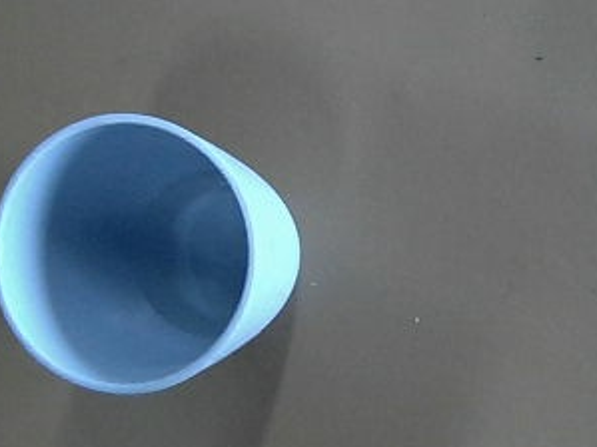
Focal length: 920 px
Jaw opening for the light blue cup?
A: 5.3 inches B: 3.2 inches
B
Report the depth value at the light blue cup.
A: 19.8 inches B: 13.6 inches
B
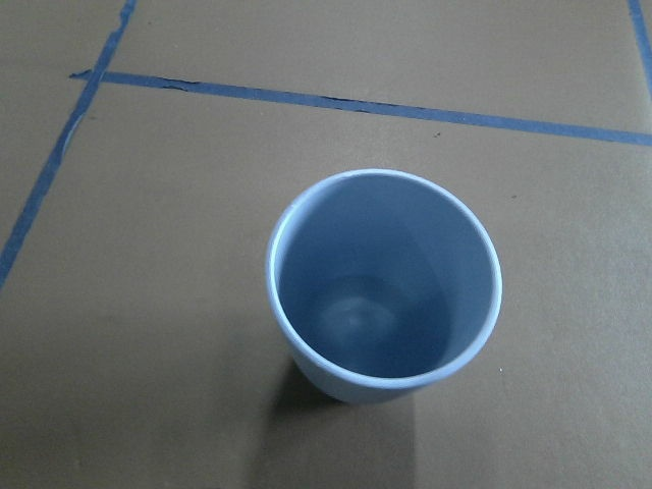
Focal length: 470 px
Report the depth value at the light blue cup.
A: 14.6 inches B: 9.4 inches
B
